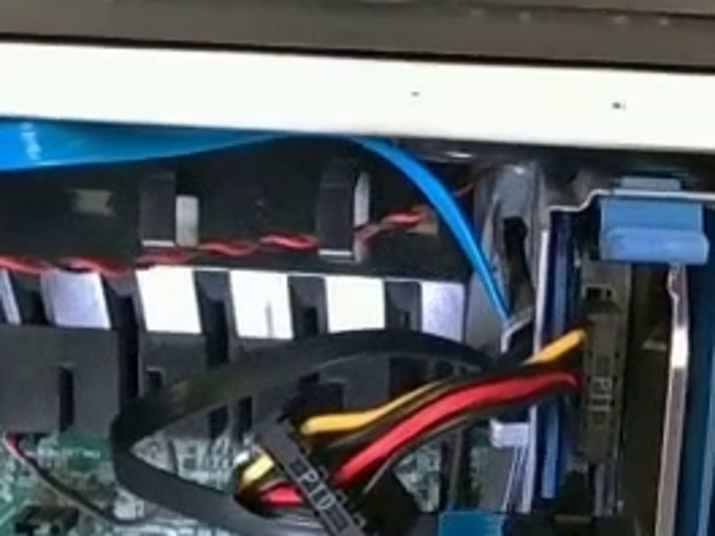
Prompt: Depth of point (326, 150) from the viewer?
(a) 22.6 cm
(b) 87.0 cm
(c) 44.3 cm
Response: a

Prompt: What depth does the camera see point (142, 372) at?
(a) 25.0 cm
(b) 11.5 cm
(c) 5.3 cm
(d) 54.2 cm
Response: a

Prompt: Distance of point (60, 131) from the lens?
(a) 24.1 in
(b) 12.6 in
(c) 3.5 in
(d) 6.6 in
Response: d

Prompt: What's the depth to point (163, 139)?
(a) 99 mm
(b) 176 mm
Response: b

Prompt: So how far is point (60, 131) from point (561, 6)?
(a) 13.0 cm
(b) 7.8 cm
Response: b

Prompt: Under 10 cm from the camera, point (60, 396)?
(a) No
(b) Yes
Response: a

